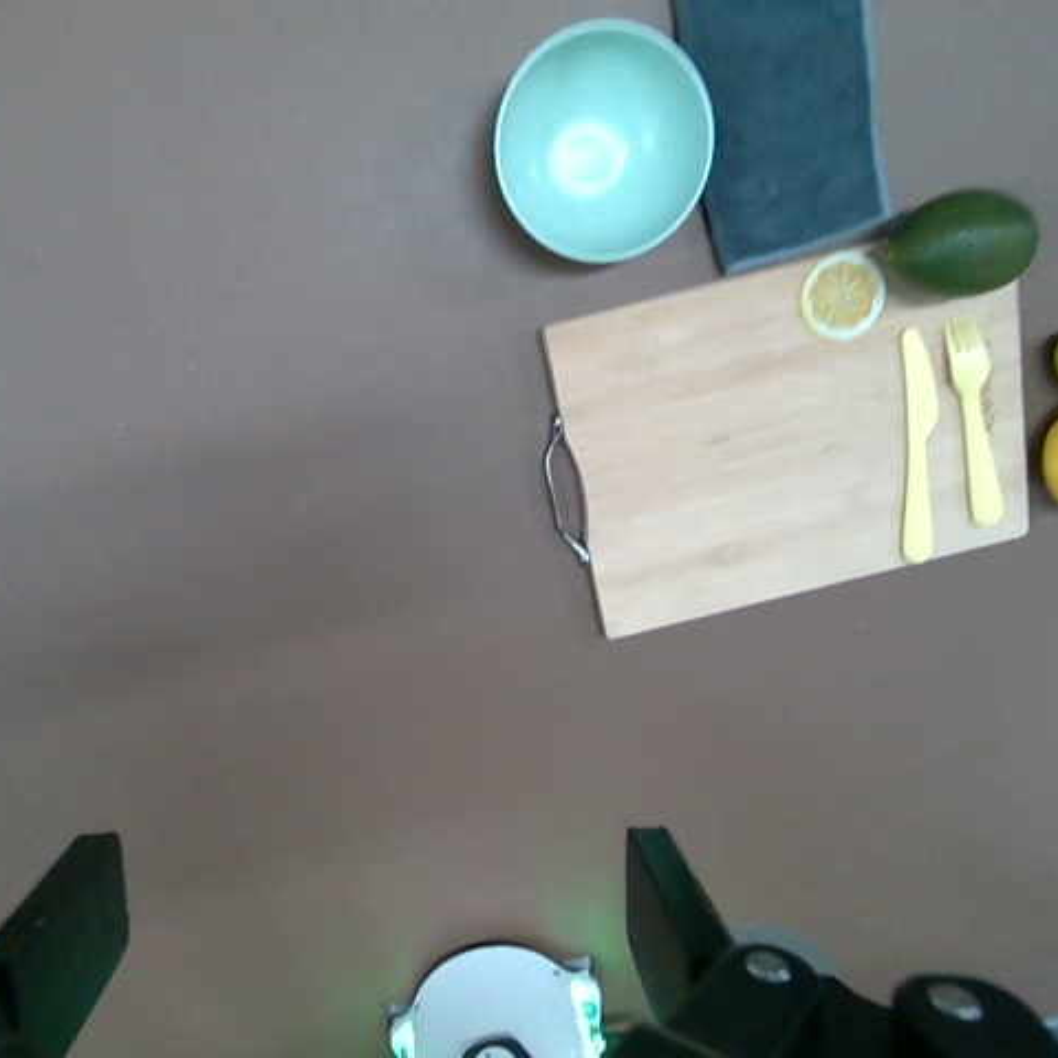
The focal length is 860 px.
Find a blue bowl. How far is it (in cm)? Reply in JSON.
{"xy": [602, 137], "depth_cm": 54.5}
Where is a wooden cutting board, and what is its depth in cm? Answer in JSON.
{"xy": [735, 439], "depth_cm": 60.4}
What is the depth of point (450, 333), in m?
0.584
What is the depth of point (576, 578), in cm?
63.5
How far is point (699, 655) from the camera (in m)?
0.657
